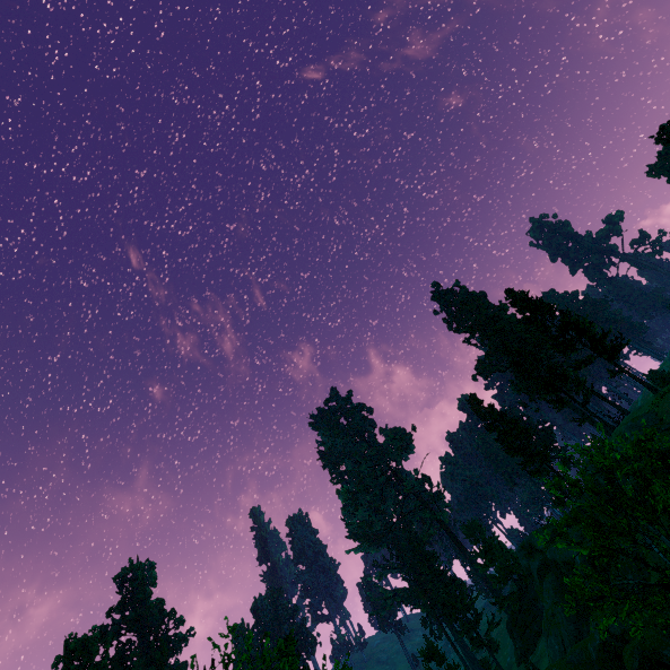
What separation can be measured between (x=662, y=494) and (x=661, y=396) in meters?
22.1

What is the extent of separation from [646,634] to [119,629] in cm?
8740

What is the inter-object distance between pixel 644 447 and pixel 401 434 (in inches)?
2508

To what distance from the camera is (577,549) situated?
1252 centimetres

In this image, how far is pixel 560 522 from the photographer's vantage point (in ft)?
49.6

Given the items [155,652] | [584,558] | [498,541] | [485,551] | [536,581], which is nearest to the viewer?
[584,558]

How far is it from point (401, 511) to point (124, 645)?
58.4 m

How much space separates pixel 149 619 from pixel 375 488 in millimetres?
52375

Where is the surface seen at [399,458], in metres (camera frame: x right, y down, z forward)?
(13.39, 25.19, 74.93)

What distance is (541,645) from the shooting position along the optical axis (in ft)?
171

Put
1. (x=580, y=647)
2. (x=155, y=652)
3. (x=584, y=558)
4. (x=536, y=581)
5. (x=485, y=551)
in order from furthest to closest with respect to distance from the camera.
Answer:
(x=155, y=652)
(x=485, y=551)
(x=536, y=581)
(x=584, y=558)
(x=580, y=647)

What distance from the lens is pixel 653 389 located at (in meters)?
31.2

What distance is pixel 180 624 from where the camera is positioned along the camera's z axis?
7618cm

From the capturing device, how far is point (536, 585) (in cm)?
3965

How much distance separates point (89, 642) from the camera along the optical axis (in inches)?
2516

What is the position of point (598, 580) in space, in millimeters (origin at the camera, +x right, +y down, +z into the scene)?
(10351, 9589, 14405)

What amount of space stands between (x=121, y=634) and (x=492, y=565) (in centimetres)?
7031

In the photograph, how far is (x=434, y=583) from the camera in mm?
66453

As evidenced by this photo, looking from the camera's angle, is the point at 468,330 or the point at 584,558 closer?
the point at 584,558

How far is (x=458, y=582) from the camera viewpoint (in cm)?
6379

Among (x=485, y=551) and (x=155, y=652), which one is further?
(x=155, y=652)

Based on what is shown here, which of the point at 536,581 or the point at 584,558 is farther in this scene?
the point at 536,581

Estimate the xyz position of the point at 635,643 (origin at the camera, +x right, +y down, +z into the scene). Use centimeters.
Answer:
(1730, 1767, 2118)
